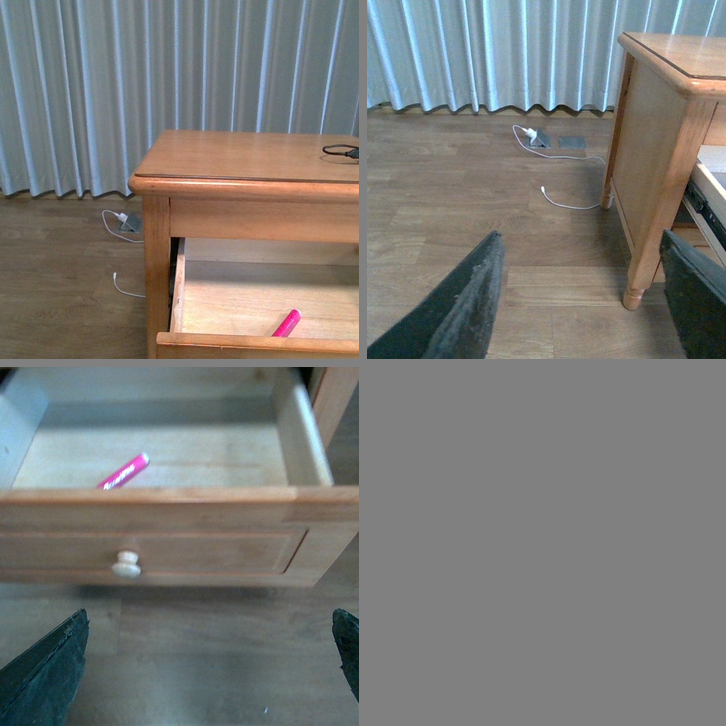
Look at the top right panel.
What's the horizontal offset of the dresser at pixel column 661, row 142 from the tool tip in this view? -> I need to move sideways to line up with the dresser at pixel column 661, row 142, and the move is 17.2 centimetres to the right.
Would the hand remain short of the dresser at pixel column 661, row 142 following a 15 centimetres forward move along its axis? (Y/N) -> Y
